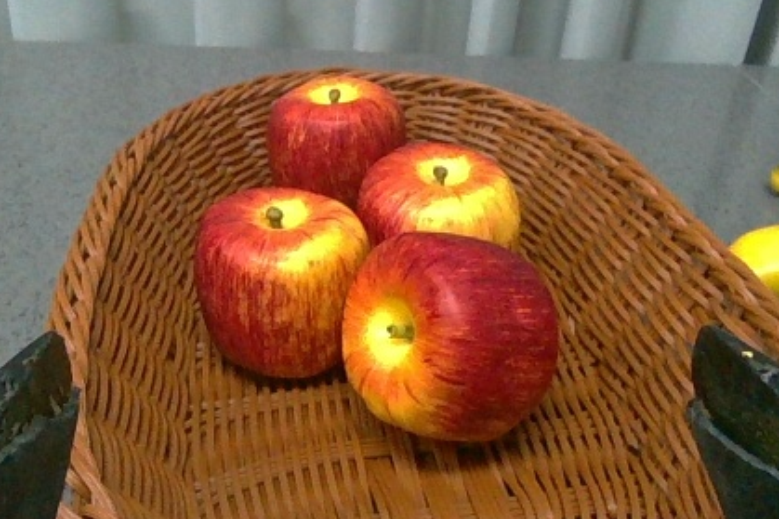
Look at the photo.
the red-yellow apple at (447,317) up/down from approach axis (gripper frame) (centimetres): 8 down
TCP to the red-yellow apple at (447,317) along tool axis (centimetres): 10
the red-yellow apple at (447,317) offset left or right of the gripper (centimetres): 4 to the right
